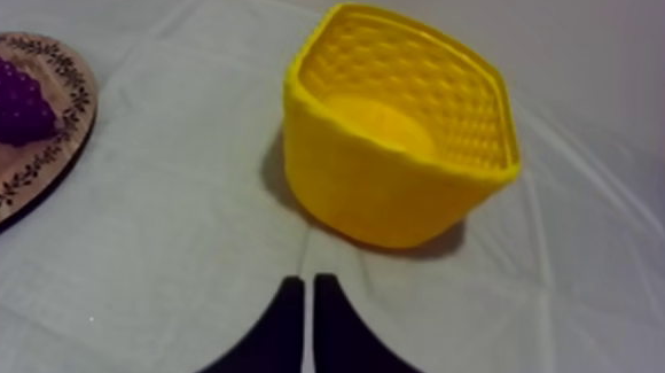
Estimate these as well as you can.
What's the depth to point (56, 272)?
25.1 cm
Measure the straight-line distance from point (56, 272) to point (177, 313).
8.8 cm
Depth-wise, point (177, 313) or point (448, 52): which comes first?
point (177, 313)
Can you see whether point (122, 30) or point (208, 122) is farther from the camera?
point (122, 30)
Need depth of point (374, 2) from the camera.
59.5 cm
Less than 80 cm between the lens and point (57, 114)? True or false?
true
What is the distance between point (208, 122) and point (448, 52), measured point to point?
24.6 cm
